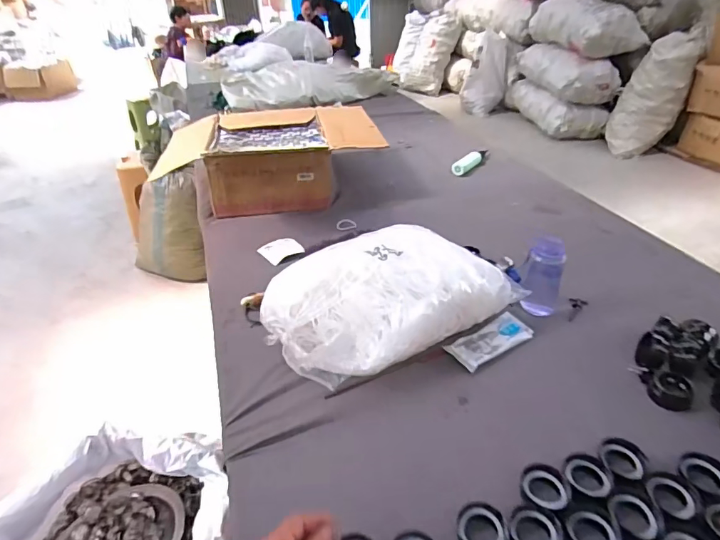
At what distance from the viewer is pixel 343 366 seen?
0.776m

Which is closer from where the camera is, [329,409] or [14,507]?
[329,409]

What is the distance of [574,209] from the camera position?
147.7 centimetres

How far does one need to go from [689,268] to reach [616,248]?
0.669 feet

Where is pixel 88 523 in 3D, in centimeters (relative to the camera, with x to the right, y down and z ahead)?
(-65.4, 61.0, 109.4)

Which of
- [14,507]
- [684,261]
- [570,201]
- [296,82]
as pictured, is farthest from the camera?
[296,82]

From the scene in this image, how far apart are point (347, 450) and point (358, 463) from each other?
0.029 m

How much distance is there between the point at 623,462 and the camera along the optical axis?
74.1 cm

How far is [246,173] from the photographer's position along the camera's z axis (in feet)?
4.612

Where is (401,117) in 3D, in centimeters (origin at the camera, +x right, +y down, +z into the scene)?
(21.9, -79.8, 238.4)

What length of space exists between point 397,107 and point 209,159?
1454 millimetres

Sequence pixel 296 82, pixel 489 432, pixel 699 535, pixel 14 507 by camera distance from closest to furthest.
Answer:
pixel 699 535
pixel 489 432
pixel 14 507
pixel 296 82

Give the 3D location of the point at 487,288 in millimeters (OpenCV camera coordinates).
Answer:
(263, 38, 941)

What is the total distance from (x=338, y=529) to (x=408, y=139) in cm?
179.9

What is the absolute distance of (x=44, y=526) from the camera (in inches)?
43.42

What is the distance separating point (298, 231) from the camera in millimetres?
1422

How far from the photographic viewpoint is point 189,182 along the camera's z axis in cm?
218.9

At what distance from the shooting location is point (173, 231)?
229.8cm

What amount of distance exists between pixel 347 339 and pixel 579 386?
0.461m

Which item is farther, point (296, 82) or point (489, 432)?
point (296, 82)

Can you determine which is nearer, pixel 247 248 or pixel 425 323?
pixel 425 323

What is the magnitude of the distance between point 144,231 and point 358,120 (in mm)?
1413

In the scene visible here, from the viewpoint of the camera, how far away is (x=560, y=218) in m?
1.495
